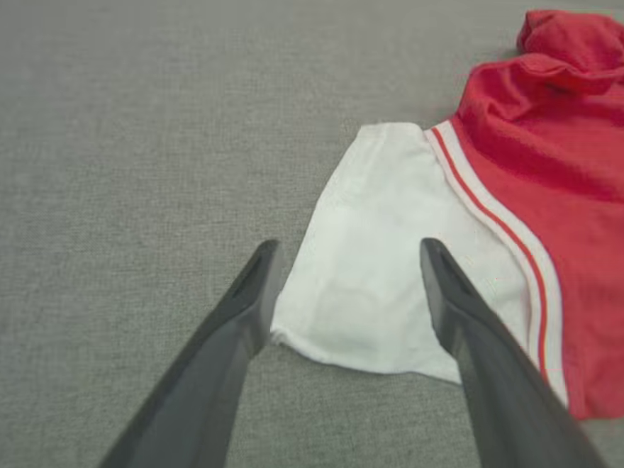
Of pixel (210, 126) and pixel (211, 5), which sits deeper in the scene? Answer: Pixel (211, 5).
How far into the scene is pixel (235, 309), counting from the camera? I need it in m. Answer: About 0.082 metres.
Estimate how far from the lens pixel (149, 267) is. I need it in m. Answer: About 0.154 metres.
